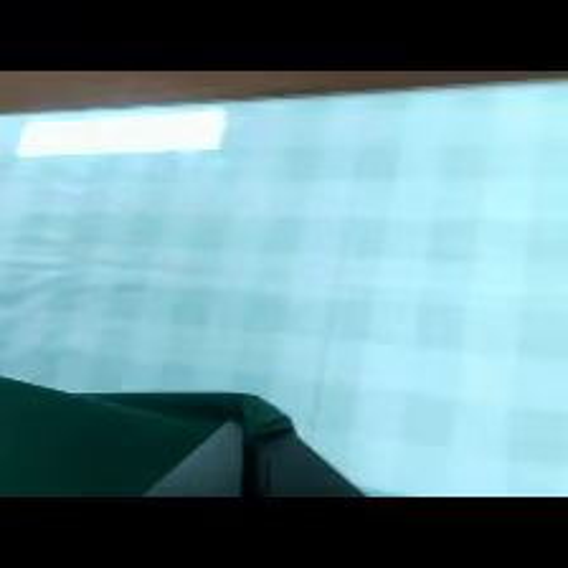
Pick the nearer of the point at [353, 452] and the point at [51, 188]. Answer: the point at [353, 452]
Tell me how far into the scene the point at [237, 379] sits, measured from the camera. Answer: 53.6 cm
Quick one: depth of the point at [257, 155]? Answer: 59.8 cm
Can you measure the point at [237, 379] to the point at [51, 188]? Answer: 33.2 cm
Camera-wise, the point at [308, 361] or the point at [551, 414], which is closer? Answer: the point at [551, 414]
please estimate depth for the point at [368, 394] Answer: 48.8 cm
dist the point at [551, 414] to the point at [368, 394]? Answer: 13.6 cm
